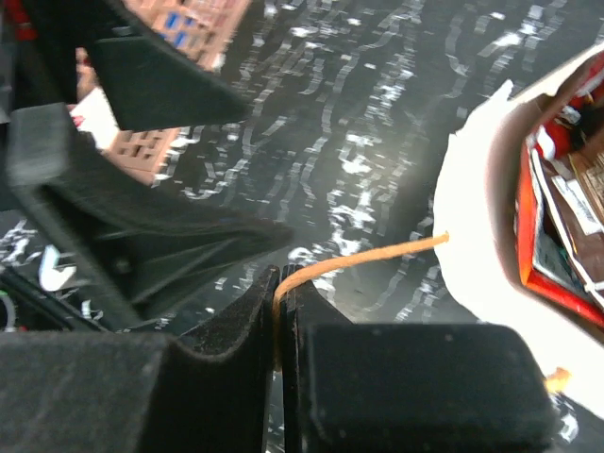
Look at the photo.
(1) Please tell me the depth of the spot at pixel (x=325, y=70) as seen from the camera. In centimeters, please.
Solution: Around 38.4 centimeters.
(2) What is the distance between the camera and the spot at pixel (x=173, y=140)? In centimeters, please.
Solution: Around 41.9 centimeters.
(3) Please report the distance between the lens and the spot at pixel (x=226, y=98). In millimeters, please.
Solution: Around 213 millimeters.
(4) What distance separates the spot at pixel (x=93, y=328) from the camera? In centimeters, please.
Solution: Around 45.6 centimeters.
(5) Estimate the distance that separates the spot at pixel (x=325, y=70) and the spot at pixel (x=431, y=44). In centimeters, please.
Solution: Around 10.7 centimeters.
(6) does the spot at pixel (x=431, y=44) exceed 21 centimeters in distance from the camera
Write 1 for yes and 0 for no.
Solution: 1
